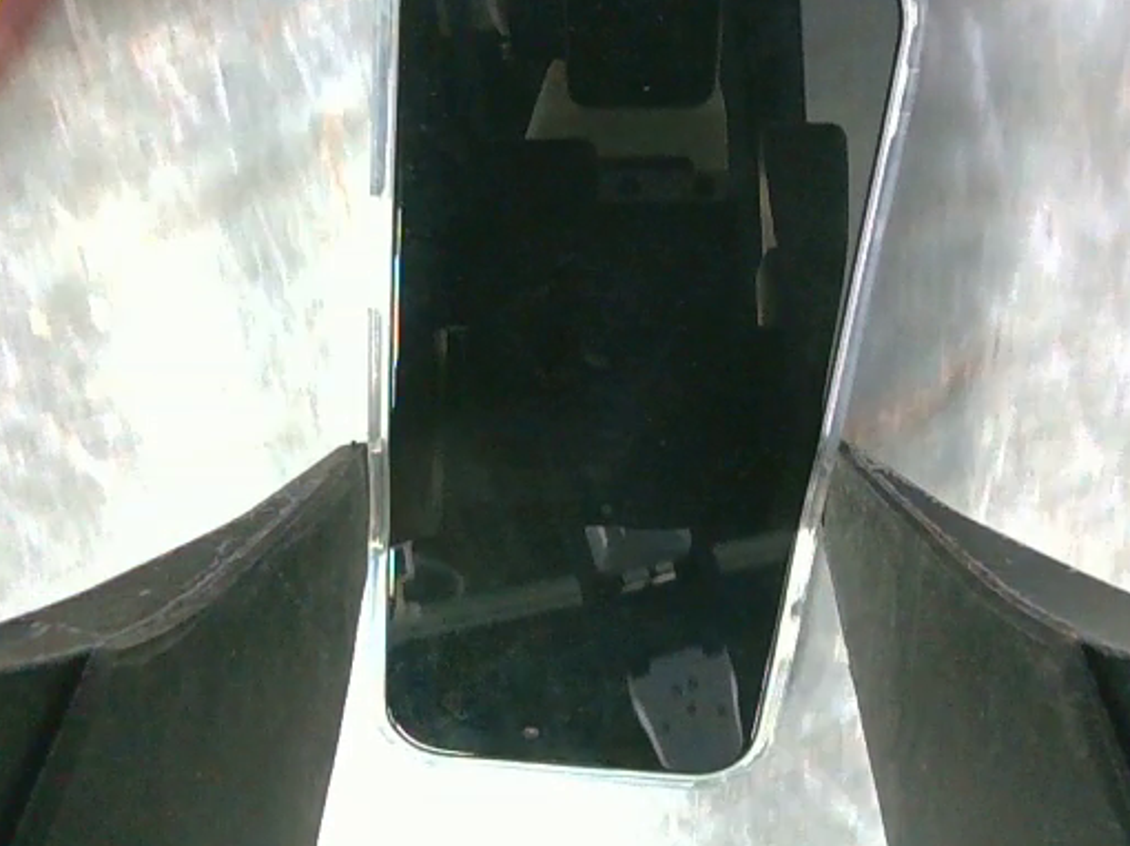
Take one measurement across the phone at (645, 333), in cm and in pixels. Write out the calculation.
True span ~ 7.5 cm
Edge pixels: (378, 305), (852, 355)
Span in pixels = sqrt((852 - 378)**2 + (355 - 305)**2) = 477 px
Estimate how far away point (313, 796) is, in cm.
11.1
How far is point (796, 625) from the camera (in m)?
0.15
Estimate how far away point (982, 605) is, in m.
0.08
